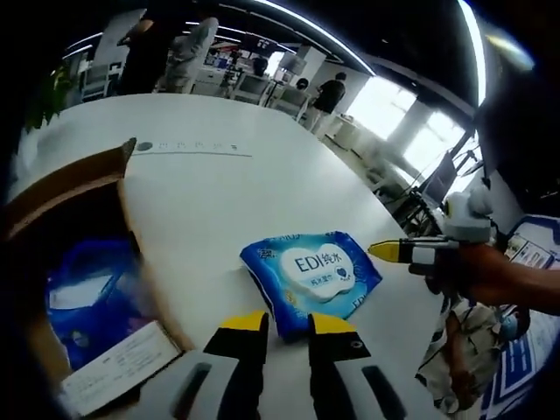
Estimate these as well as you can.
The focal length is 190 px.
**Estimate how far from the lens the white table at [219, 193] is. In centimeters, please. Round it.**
around 27 cm

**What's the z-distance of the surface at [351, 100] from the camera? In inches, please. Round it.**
around 147 in

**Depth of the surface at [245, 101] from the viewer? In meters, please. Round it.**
around 2.05 m

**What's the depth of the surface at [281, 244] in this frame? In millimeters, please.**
around 211 mm

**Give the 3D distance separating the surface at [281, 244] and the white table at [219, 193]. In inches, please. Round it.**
around 5 in

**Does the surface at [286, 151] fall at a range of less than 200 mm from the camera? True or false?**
false

